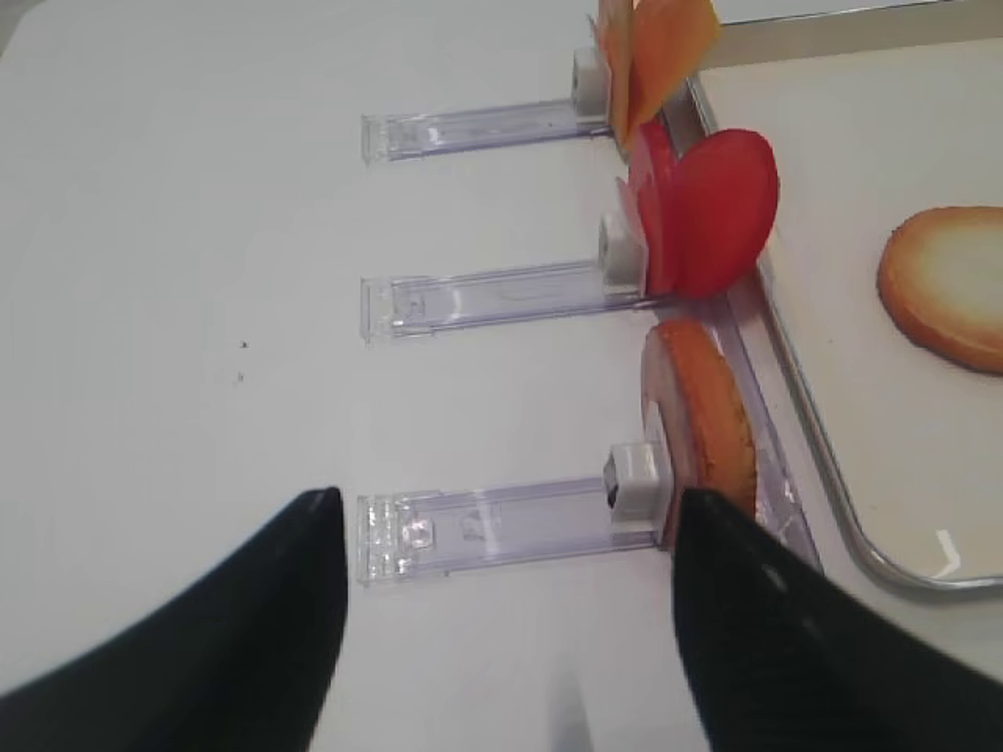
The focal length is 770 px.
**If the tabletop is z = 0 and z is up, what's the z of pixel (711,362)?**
96 millimetres

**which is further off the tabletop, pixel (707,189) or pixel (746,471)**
pixel (746,471)

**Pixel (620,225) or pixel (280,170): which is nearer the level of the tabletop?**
pixel (280,170)

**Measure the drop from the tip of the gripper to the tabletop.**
200 millimetres

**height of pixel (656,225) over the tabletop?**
56 millimetres

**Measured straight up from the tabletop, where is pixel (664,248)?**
52 millimetres

